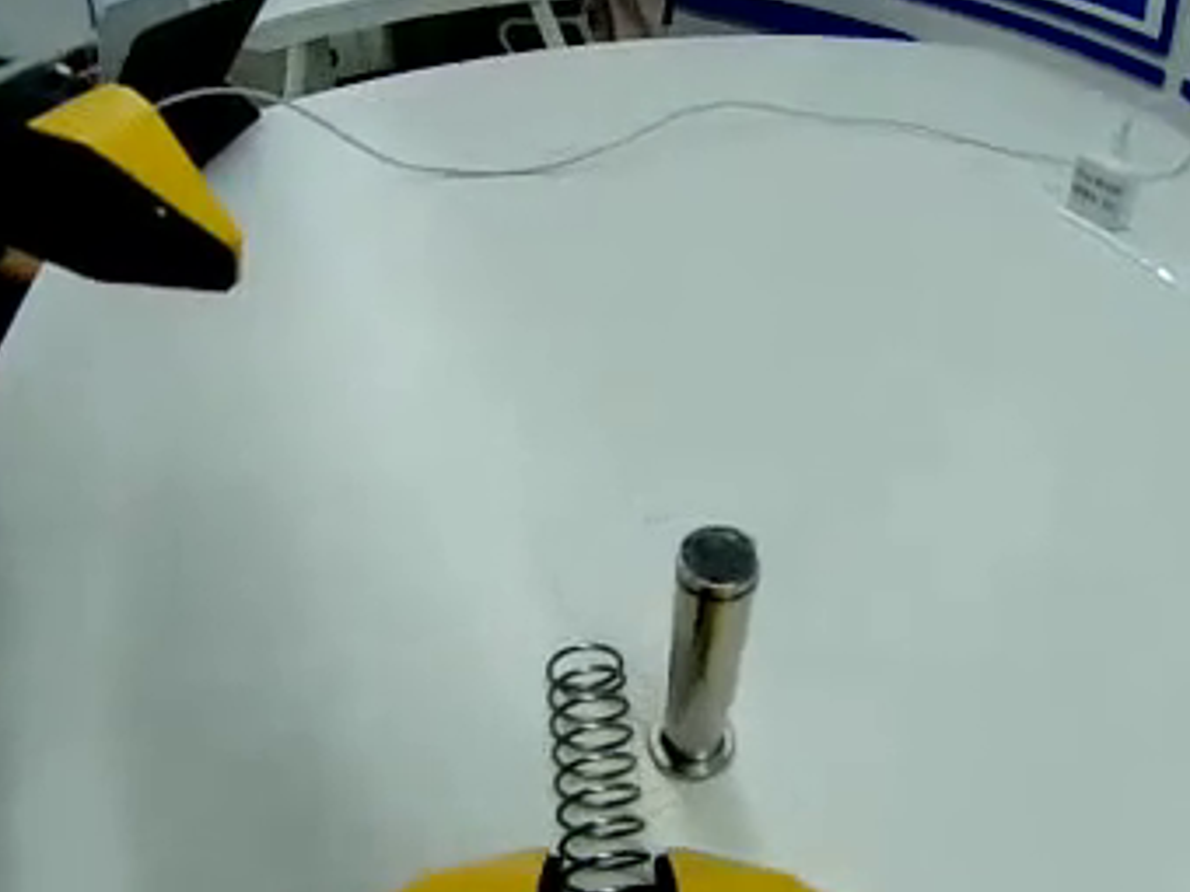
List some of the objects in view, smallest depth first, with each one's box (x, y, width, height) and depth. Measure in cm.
1. silver metal pin: [651, 525, 109, 255], 9.5 cm
2. white power adapter: [1068, 119, 76, 112], 31.6 cm

